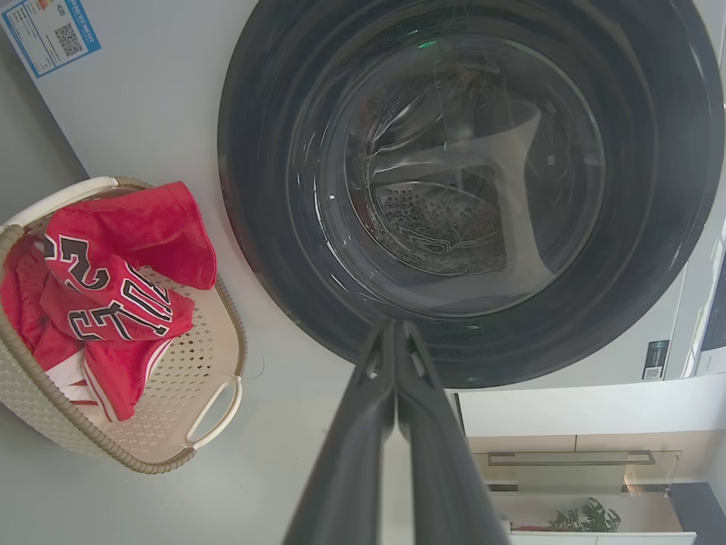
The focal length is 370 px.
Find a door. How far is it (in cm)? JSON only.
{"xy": [266, 228], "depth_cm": 37.2}
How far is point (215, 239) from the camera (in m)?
0.386
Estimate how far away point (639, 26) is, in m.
0.251
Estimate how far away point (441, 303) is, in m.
0.428
